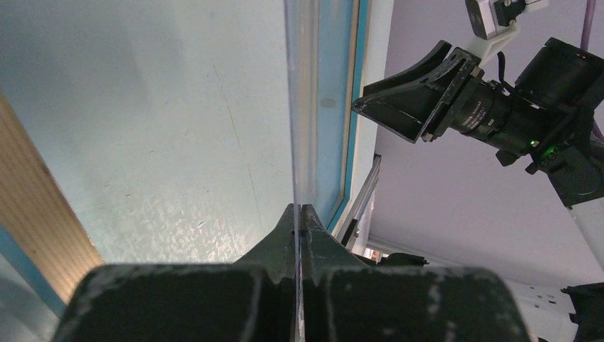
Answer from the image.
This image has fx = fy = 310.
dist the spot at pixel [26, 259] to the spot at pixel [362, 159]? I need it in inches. about 20.0 in
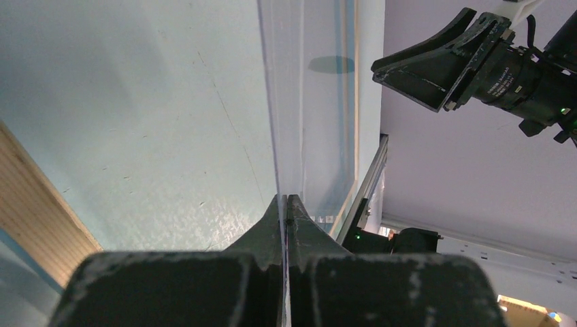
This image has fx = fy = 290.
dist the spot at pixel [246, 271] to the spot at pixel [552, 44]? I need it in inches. about 16.0 in
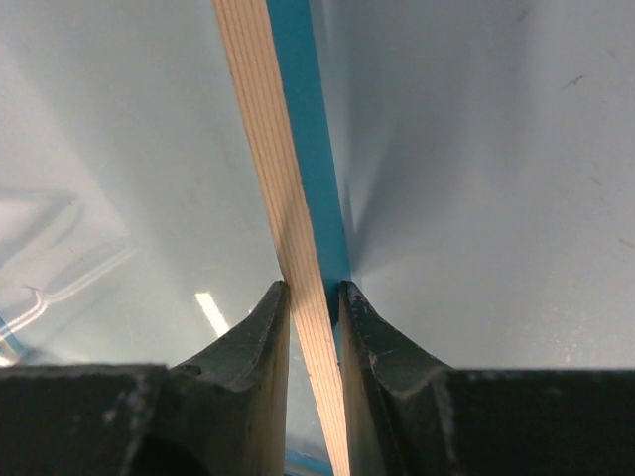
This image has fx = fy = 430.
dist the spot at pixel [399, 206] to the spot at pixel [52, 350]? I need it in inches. about 12.7 in
